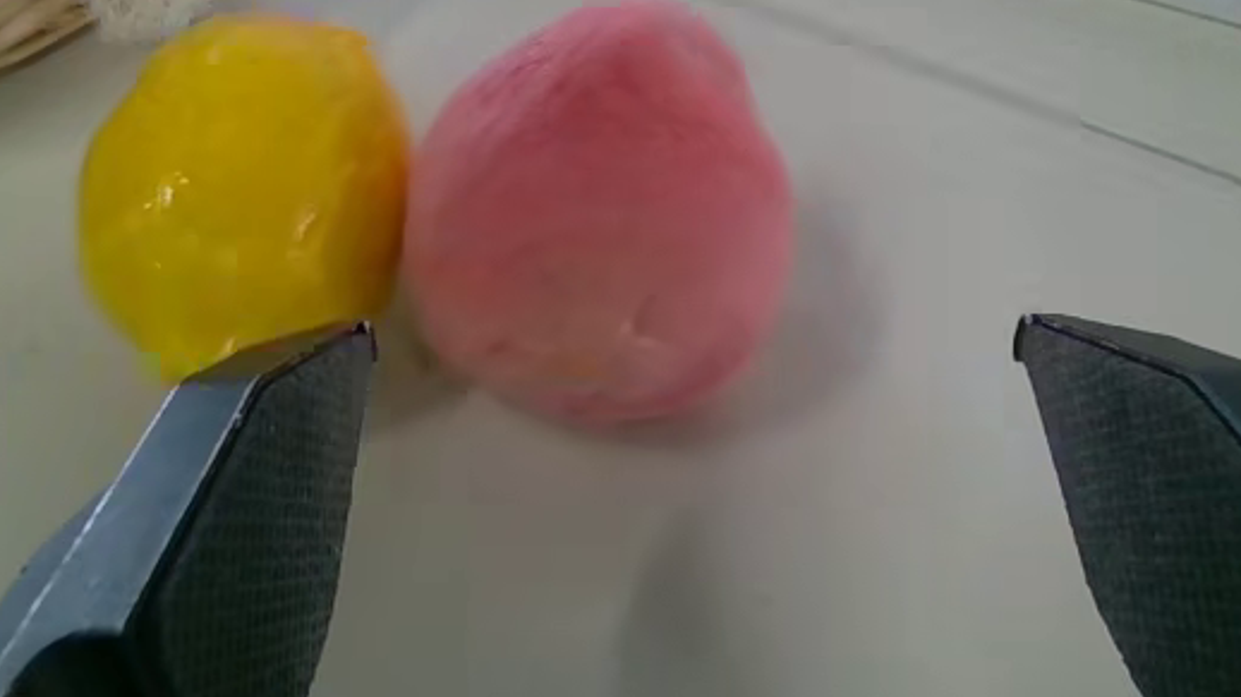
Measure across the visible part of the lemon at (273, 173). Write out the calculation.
Actual span ≈ 5.6 cm
Opposite edges: (80, 237), (403, 131)
Span in the image = √((403 − 80)² + (237 − 131)²) = 340 px
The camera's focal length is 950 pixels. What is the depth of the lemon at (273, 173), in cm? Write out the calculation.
Depth = focal length × actual span ÷ span in the image = 950 × 5.6 ÷ 340 = 15.6 cm
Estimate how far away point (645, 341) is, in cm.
15.2
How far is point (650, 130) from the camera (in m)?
0.14
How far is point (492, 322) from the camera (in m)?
0.15
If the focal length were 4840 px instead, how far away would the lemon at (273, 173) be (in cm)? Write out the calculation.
Depth = focal length × actual span ÷ span in the image = 4840 × 5.6 ÷ 340 = 79.7 cm
